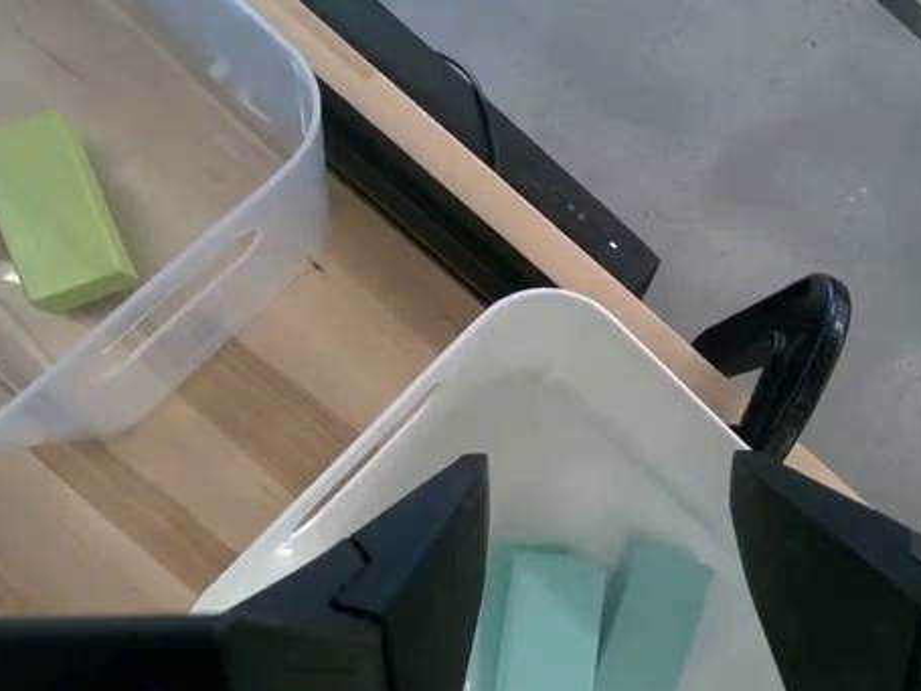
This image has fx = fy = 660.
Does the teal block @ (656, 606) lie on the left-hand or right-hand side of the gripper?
Should be right.

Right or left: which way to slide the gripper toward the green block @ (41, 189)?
Left!

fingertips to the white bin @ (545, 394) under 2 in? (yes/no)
No.

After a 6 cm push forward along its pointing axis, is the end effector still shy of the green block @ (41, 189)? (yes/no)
Yes.

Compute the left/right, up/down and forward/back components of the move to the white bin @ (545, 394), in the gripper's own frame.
Measured from the fingertips in the gripper frame, the white bin @ (545, 394) lies 1.4 cm left, 4.1 cm down and 13.1 cm forward.

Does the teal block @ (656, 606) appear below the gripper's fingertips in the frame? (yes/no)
Yes.

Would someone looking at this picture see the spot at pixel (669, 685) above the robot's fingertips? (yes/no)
No.

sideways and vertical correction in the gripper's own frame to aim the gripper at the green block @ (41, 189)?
The gripper should go 18.3 cm left and 3.4 cm up.

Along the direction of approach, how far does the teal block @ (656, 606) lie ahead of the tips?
9.2 cm from the fingertips.

